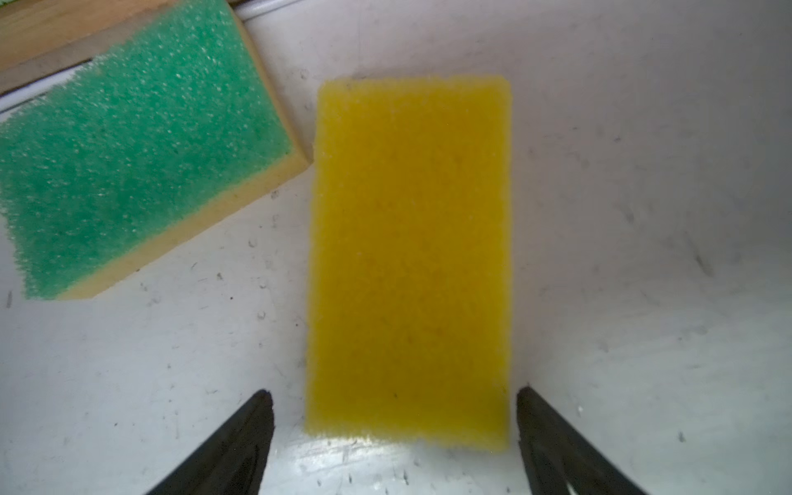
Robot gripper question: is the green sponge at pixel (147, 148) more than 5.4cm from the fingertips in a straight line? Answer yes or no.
yes
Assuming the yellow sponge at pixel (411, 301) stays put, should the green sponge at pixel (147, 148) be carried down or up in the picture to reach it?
down
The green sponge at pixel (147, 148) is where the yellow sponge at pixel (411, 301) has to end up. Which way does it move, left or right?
left
